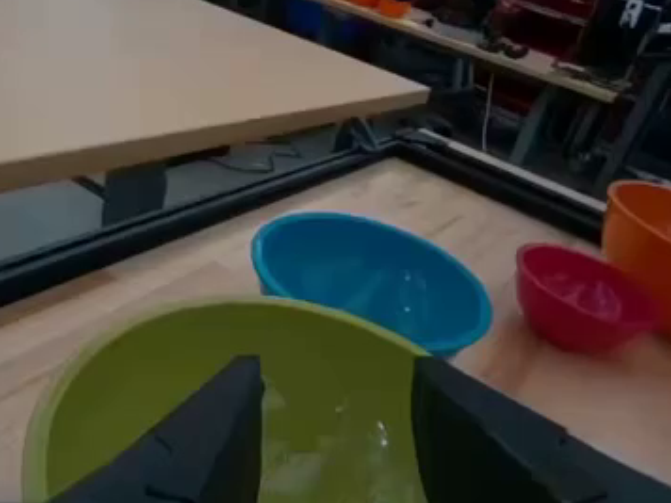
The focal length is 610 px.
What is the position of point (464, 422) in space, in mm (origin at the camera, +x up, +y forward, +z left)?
(-23, 83, -17)

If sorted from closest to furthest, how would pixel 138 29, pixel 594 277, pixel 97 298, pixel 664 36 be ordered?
pixel 97 298, pixel 594 277, pixel 664 36, pixel 138 29

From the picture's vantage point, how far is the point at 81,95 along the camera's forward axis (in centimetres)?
59.7

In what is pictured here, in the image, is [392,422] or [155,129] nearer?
[392,422]

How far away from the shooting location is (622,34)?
290.4 centimetres

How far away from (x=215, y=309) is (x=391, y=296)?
7.41 inches

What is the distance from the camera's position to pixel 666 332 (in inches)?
21.81

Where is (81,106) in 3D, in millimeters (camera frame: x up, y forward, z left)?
(138, 572, 242)

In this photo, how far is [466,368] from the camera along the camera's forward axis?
1.432 ft

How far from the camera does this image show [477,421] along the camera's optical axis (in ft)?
0.26

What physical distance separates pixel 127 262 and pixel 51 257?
0.06 m

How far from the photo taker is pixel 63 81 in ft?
2.01

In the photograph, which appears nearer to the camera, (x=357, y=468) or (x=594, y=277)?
(x=357, y=468)

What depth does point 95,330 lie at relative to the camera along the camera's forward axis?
361 mm

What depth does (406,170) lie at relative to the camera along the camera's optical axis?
0.79 m

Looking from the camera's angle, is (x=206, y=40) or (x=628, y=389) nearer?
(x=628, y=389)

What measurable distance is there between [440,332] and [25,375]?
0.804ft

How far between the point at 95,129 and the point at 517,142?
10.449ft

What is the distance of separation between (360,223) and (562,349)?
19.7 cm

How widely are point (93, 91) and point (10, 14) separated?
0.28 metres

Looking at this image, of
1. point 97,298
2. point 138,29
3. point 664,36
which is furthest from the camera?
point 138,29

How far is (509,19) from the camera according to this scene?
300.8 cm

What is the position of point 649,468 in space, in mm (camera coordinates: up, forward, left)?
(-138, 393, -199)
